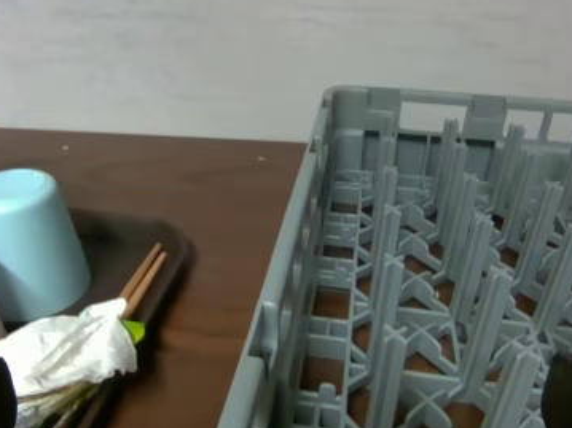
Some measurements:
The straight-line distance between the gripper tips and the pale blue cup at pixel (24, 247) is 0.276 m.
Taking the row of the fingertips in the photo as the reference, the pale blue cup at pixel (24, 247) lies above it.
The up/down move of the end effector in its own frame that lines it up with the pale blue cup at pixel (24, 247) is 0.082 m down.
